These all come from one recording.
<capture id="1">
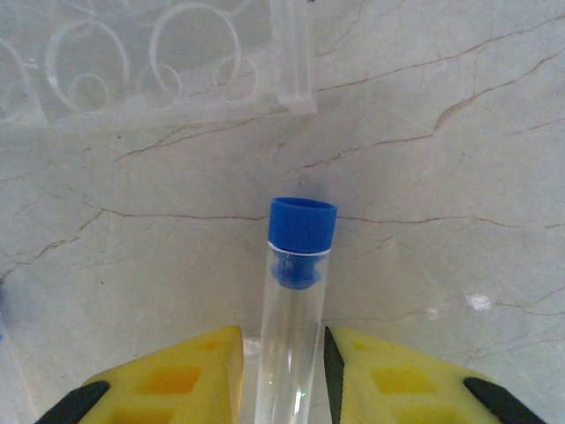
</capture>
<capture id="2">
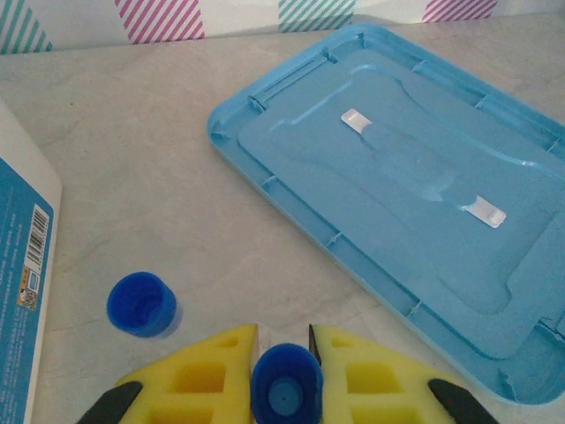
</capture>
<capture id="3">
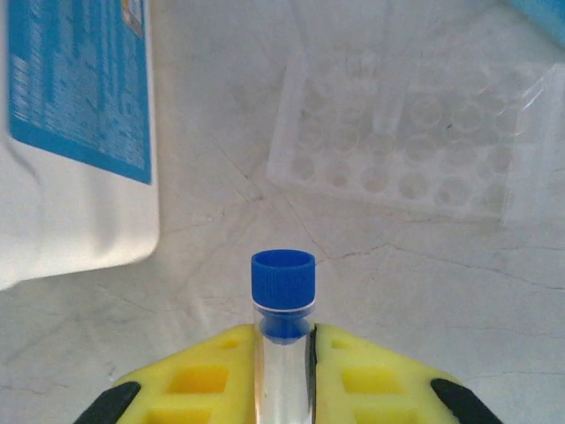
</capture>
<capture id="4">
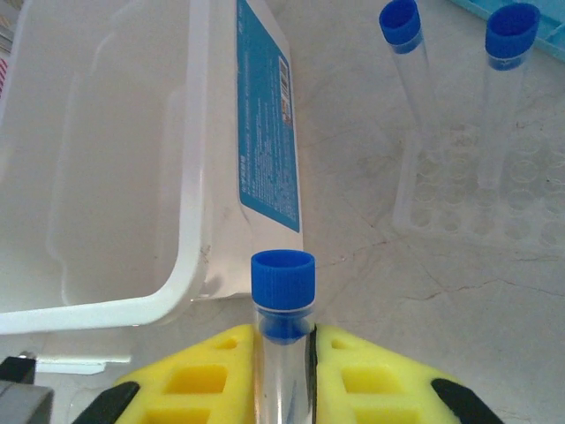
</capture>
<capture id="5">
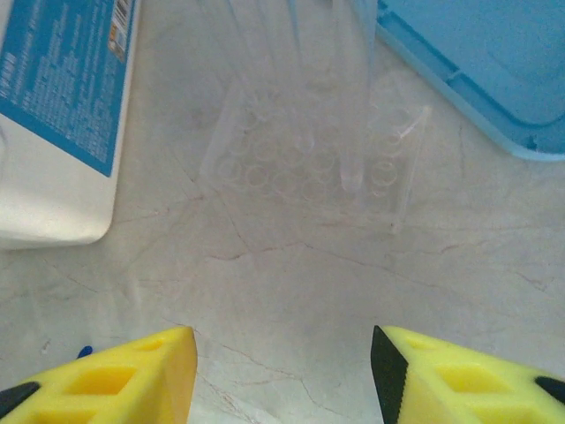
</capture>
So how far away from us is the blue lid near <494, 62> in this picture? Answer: 23.7 centimeters
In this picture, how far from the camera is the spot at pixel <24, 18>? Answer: 19.2 centimeters
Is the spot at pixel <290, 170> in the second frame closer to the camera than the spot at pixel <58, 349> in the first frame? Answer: no
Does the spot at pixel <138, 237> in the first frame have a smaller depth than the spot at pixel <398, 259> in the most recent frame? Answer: yes
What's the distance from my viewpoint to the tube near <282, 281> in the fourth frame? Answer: 7.6 centimeters
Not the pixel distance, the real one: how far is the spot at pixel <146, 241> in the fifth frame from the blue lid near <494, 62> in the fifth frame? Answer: 28.0 centimeters
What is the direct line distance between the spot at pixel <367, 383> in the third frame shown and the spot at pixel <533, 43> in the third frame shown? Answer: 21.9 centimeters
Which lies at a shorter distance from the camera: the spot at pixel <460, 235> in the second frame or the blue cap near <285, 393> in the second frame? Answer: the blue cap near <285, 393> in the second frame
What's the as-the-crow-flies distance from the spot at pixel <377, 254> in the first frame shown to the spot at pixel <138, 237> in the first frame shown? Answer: 6.6 centimeters
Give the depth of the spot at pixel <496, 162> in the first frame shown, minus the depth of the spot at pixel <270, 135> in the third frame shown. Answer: -14.6 centimeters
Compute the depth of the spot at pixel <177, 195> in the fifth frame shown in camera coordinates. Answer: 26.7 centimeters
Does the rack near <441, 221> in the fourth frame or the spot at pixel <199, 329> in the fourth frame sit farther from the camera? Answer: the spot at pixel <199, 329> in the fourth frame
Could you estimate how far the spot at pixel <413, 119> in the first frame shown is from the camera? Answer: 8.1 centimeters
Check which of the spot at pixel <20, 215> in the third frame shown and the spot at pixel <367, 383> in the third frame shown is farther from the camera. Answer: the spot at pixel <20, 215> in the third frame shown
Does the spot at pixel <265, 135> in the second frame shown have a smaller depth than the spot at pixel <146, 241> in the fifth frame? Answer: no
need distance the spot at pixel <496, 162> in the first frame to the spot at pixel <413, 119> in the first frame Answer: 2.2 centimeters
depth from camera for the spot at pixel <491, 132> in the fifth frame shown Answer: 22.2 centimeters
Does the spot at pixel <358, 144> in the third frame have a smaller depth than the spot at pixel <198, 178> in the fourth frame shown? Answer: no
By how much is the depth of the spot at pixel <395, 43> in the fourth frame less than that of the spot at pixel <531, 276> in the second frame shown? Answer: 10.6 centimeters
